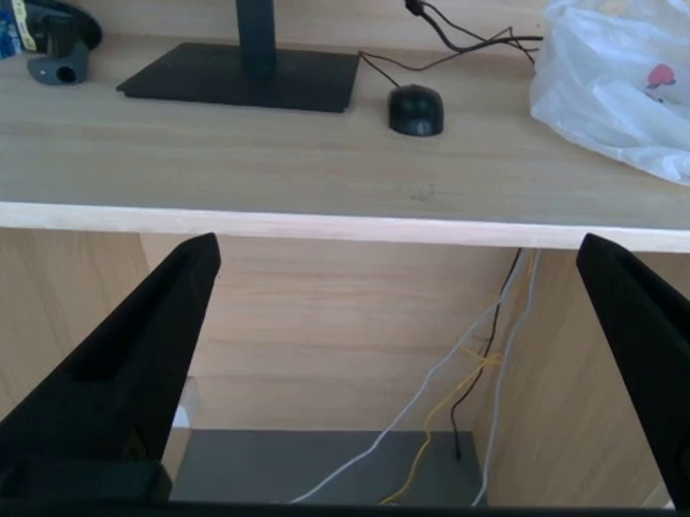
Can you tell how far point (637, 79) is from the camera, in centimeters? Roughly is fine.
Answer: 55
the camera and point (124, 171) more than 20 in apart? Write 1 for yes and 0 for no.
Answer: 0
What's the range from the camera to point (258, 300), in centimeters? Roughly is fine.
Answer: 97
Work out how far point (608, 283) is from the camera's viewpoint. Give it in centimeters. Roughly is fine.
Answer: 11
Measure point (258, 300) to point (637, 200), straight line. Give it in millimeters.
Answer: 764
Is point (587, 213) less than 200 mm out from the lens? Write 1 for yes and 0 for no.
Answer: 0
